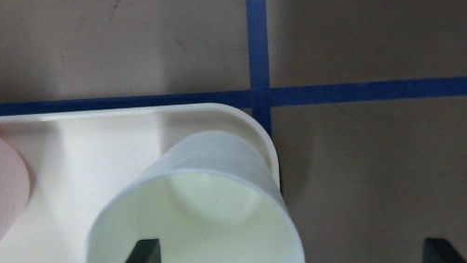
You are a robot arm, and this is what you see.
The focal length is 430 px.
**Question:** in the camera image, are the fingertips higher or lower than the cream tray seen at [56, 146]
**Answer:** lower

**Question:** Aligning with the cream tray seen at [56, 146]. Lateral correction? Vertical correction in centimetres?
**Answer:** 12.1 left / 2.2 up

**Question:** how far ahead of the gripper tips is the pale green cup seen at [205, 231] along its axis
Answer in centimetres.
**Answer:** 7.0

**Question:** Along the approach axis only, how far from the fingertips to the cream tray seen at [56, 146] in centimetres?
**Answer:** 6.7

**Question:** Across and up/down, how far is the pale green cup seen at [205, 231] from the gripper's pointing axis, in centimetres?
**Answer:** 4.4 left / 2.5 down

